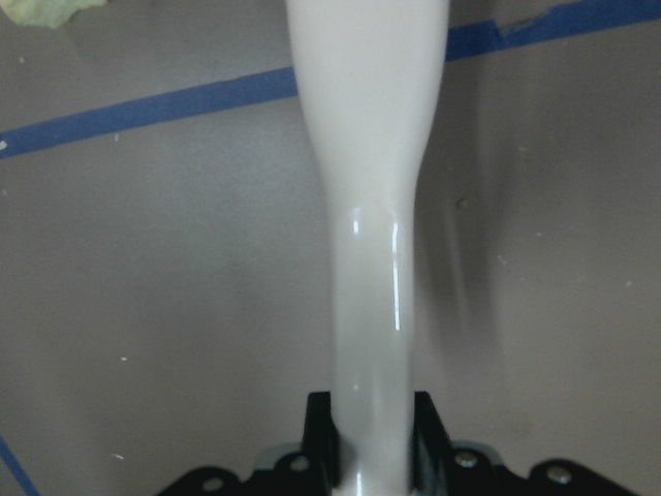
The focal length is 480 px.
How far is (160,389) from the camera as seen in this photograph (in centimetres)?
24.5

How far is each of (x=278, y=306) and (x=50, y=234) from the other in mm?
105

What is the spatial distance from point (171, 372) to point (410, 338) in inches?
6.25

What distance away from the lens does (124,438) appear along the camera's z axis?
26.5cm

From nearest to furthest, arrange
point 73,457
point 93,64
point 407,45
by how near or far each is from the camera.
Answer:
point 407,45 → point 93,64 → point 73,457

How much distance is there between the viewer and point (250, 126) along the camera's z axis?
180mm

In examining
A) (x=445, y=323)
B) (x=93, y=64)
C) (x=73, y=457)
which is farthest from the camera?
(x=73, y=457)

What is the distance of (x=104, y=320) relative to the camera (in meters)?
0.229

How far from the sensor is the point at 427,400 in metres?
0.151

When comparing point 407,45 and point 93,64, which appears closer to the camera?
point 407,45

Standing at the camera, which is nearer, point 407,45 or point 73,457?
point 407,45

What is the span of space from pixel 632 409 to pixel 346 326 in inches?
6.85

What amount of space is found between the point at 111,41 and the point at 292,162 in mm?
78

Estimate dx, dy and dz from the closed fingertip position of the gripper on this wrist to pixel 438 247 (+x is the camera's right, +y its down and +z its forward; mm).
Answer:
(31, -59, 32)

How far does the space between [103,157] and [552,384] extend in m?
0.216

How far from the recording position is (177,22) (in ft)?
0.546

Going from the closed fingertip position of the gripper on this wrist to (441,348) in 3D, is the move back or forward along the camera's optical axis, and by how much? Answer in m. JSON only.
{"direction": "forward", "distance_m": 0.054}

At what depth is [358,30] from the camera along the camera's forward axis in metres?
0.103

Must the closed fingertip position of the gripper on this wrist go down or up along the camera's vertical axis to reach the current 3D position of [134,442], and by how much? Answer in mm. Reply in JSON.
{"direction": "down", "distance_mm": 49}

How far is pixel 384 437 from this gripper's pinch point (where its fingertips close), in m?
0.038

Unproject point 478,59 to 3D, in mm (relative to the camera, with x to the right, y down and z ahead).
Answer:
(49, -64, 161)

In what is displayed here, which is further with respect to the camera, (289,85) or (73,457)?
(73,457)

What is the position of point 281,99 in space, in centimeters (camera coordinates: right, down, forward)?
(-1.8, -5.4, 17.4)

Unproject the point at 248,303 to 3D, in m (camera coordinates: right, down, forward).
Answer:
(-0.037, 0.024, 0.215)

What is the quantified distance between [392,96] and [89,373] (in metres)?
0.219

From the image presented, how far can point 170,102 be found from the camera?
179 mm

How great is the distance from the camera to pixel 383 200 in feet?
0.366
